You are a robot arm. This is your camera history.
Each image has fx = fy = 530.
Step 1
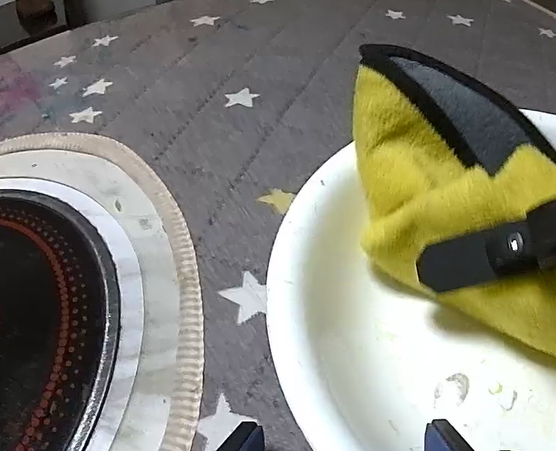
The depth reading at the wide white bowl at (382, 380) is 17.5 cm.
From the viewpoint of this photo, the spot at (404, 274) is 19.2 cm away.
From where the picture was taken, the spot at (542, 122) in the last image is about 23.4 cm away.
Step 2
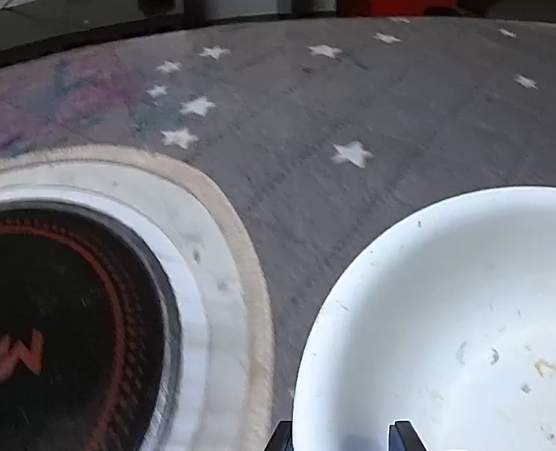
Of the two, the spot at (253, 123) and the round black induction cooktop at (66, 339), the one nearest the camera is the round black induction cooktop at (66, 339).
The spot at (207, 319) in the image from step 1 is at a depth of 21.3 cm.
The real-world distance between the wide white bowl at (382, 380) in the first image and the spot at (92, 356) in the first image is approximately 11.8 cm.
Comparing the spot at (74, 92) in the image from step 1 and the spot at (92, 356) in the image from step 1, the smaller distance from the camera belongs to the spot at (92, 356) in the image from step 1.
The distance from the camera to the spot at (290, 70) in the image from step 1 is 36.3 cm.
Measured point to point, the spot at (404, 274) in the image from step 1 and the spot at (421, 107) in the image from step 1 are 6.3 cm apart.
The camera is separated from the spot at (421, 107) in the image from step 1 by 16.8 cm.
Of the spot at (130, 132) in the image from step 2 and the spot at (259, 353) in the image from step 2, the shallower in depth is the spot at (259, 353) in the image from step 2.
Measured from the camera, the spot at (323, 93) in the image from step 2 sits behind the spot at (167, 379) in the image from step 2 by 16.0 cm.
